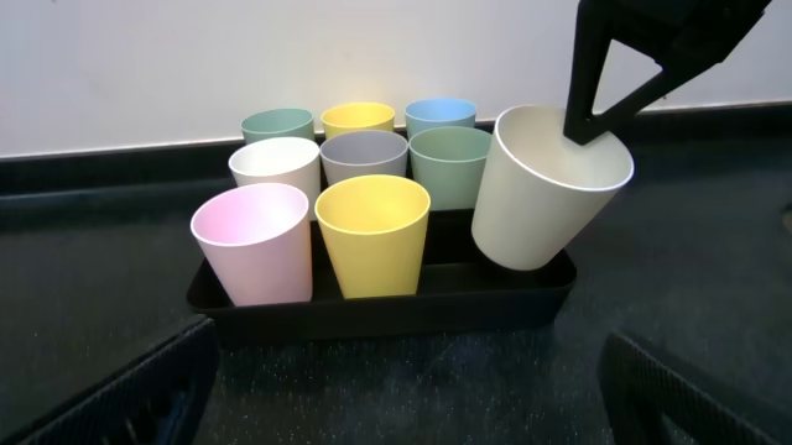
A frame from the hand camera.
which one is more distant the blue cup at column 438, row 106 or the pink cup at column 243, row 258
The blue cup is the more distant one.
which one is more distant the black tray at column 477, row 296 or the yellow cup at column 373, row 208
The yellow cup is the more distant one.
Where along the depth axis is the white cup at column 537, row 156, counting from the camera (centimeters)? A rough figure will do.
The depth is 25 cm.
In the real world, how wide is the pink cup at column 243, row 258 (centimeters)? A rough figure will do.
Around 6 cm across.
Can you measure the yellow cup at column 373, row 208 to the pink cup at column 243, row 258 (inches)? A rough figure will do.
About 4 in apart.
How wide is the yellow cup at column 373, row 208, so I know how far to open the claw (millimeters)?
63 mm wide.
